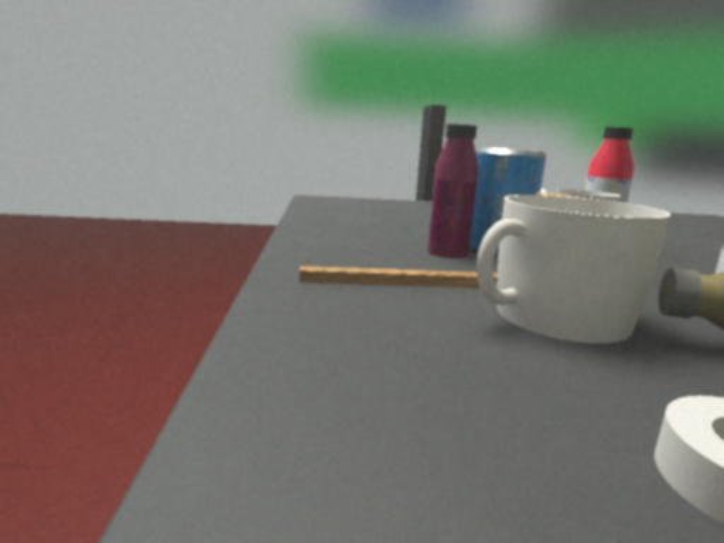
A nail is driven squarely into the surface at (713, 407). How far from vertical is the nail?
about 0 deg
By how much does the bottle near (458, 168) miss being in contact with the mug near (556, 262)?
about 11 cm
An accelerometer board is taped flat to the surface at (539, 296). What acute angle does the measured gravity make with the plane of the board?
about 5 deg
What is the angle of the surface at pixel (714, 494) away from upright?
about 0 deg
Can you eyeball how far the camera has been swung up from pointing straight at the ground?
about 74 deg
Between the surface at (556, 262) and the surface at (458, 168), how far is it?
about 20 cm
